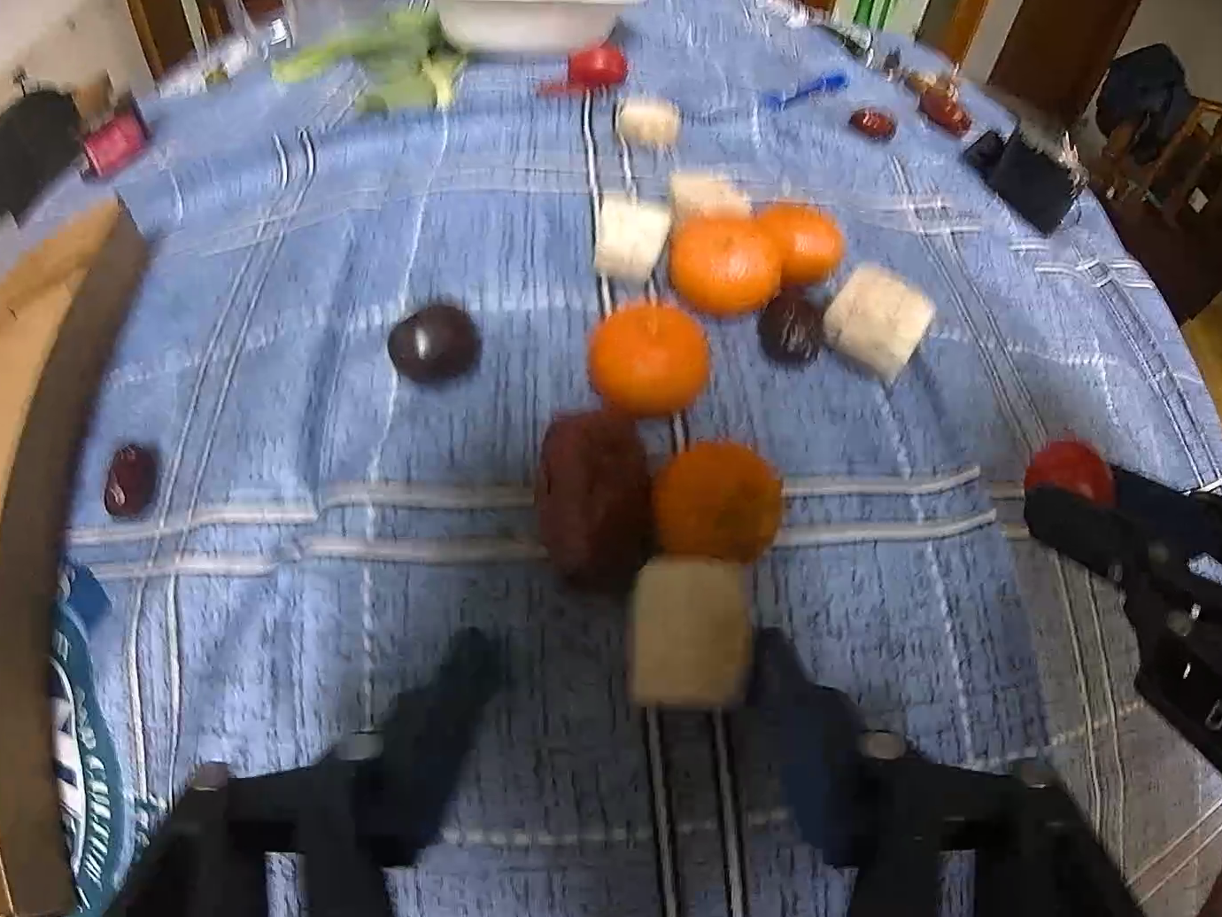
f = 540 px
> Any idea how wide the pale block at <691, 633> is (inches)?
About 1.0 in
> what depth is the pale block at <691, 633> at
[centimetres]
About 10.8 cm
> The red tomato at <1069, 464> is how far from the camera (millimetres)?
About 119 mm
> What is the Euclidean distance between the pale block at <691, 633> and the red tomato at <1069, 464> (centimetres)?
About 12.3 cm
